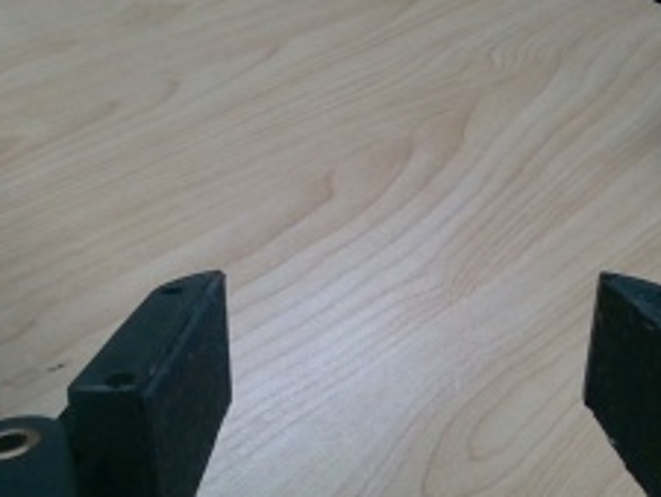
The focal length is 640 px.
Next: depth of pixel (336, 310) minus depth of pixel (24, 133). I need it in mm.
-46 mm.
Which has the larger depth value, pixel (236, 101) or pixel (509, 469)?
Pixel (236, 101).
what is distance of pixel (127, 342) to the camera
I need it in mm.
80 mm.
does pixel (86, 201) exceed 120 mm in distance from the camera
Yes.
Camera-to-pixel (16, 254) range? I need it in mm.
232 mm.
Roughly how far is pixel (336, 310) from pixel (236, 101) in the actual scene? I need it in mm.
131 mm.
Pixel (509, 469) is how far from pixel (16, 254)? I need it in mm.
186 mm.
